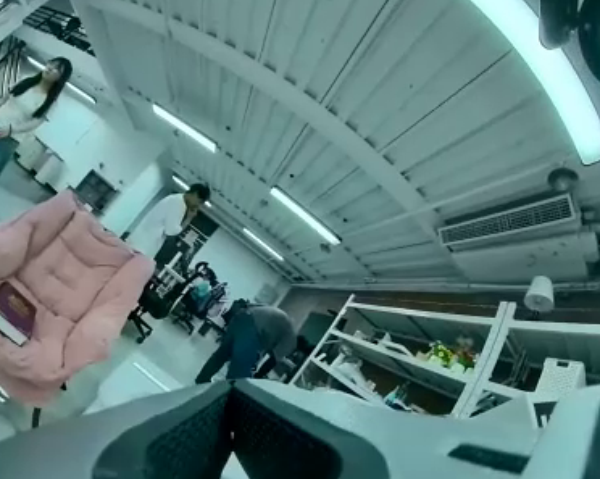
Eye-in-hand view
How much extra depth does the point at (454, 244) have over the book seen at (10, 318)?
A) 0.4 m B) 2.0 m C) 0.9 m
B
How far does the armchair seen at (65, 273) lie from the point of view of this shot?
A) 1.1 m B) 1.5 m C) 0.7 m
C
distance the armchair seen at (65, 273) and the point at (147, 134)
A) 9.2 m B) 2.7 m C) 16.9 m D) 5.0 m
D
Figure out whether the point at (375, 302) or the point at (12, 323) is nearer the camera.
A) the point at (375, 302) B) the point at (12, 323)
B
